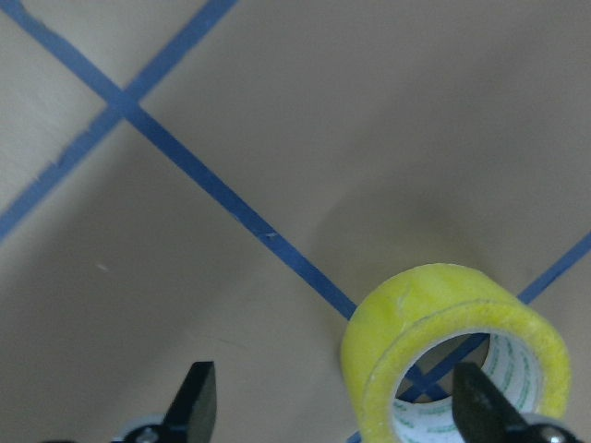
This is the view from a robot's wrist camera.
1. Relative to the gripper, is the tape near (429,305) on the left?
no
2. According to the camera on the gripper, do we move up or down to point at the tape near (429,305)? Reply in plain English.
In my own camera frame, to point at the tape near (429,305) I have to go up.
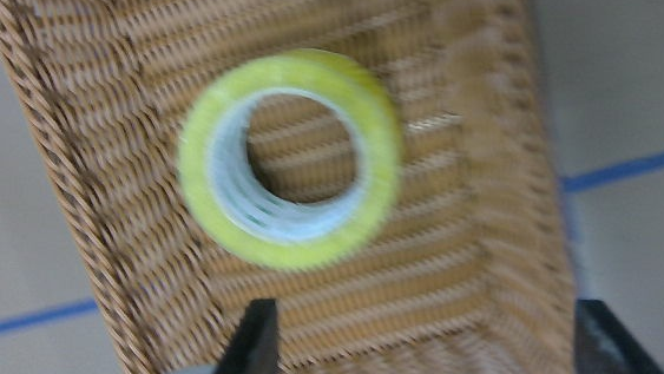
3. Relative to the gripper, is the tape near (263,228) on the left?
yes
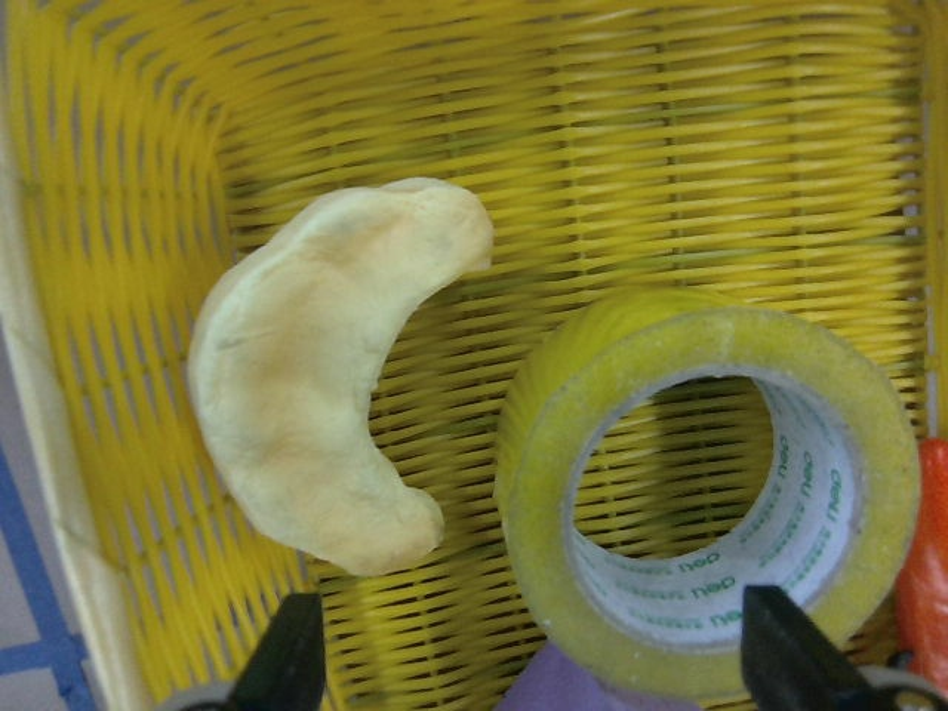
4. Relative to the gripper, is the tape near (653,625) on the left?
no
